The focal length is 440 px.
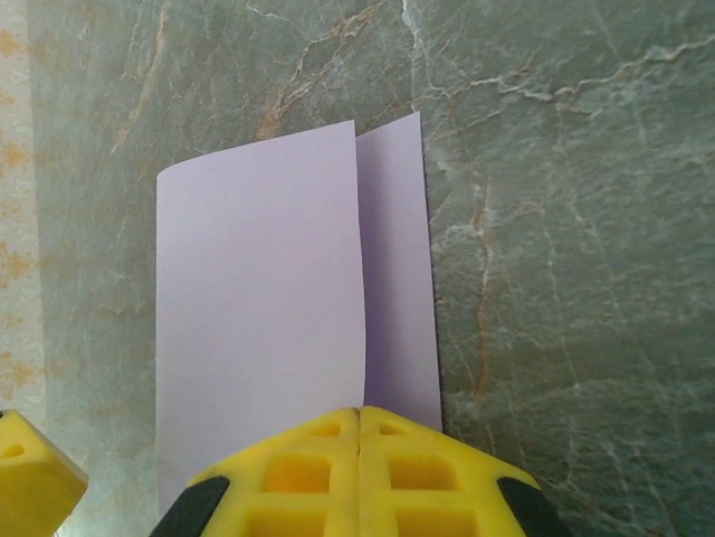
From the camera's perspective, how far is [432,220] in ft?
0.302

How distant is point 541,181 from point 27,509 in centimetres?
14.7

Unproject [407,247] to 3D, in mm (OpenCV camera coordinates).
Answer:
(10, -4, 96)

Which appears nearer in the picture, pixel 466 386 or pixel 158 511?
pixel 466 386

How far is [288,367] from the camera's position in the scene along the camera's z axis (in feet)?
0.353

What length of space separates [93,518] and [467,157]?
43.7cm

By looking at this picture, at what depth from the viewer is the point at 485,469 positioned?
66mm

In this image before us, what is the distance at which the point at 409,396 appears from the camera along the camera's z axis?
9.6 centimetres

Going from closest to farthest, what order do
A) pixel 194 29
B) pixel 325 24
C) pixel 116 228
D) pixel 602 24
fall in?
pixel 602 24 → pixel 325 24 → pixel 194 29 → pixel 116 228

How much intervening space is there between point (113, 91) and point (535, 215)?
0.920 ft

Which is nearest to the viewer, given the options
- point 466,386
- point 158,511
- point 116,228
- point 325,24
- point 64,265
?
point 466,386

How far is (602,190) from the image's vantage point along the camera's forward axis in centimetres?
6.8

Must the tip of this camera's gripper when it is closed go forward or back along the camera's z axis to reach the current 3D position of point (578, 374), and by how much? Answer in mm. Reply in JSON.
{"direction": "back", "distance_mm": 22}

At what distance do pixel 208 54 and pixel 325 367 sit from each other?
0.134 metres

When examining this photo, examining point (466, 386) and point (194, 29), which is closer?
point (466, 386)

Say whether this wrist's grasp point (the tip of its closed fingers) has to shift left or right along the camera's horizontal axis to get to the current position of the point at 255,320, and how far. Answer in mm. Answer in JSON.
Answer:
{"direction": "left", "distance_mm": 28}

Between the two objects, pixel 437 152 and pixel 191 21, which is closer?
pixel 437 152

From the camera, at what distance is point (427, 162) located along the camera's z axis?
9.3cm

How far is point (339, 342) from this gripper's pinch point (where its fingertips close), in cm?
1.9

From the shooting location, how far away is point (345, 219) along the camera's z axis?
10.0cm

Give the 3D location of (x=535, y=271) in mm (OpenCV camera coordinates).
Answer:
(30, 1, 76)

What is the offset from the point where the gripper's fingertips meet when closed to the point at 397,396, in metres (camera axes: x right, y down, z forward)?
(0.007, -0.006, 0.004)

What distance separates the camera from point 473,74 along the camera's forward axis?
8.4 centimetres

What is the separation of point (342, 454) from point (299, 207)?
0.059 metres

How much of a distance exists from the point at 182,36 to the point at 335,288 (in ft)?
0.491

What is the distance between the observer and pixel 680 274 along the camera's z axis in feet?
0.200

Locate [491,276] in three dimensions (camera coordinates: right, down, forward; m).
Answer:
(0.024, 0.002, 0.083)
